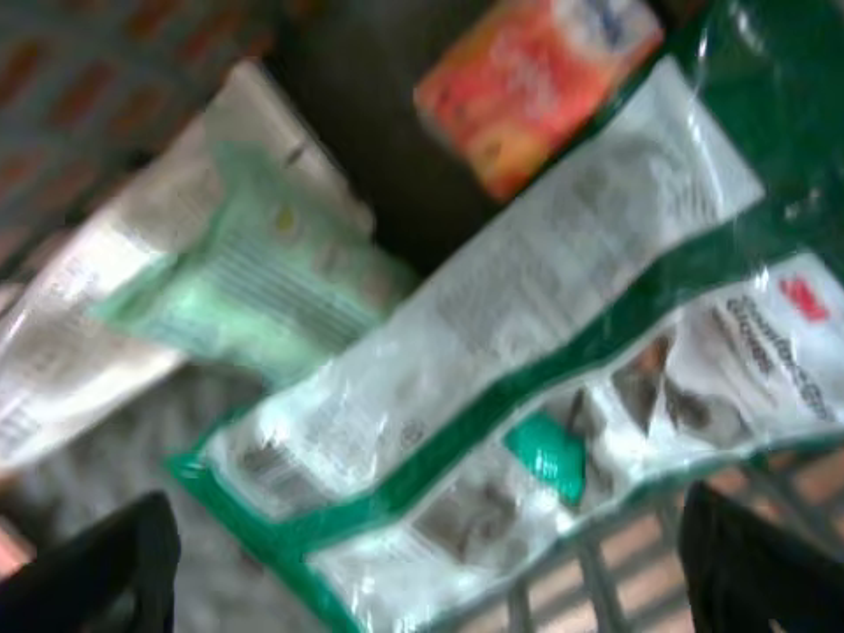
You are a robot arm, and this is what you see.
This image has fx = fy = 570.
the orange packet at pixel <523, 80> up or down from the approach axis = up
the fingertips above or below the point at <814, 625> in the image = above
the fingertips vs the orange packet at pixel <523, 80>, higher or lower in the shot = lower
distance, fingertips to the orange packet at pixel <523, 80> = 0.147 meters
